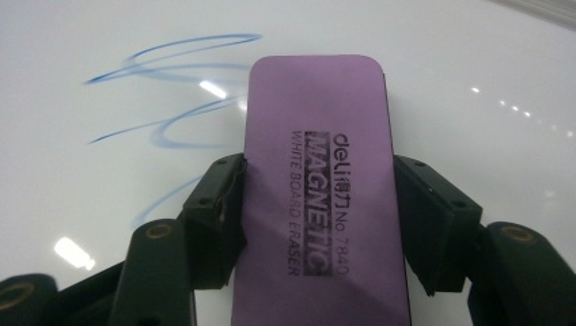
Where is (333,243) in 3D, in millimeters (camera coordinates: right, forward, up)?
(13, 82, -23)

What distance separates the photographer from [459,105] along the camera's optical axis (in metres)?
0.136

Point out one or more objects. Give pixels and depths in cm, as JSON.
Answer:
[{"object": "blue scribbles", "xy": [159, 74], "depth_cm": 14.6}, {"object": "purple magnetic whiteboard eraser", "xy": [319, 190], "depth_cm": 8.6}]

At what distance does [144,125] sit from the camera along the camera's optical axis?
0.448ft

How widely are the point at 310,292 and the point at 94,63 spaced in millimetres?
153

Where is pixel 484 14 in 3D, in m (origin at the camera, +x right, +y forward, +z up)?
(0.103, 0.153, 0.077)

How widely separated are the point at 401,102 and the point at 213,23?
10.5 cm

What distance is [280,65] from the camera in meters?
0.098

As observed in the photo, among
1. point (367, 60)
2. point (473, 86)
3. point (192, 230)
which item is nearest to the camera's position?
point (192, 230)

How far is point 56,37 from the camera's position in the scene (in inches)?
6.17

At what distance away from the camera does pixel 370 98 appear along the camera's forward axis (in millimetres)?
94

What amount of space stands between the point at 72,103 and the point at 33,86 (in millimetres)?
25

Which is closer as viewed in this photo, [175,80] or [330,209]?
[330,209]

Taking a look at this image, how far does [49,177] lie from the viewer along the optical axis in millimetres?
130

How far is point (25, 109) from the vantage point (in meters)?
0.142

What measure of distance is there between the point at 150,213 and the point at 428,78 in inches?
5.54

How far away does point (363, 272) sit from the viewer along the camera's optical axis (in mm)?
80

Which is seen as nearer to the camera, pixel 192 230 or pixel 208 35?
pixel 192 230
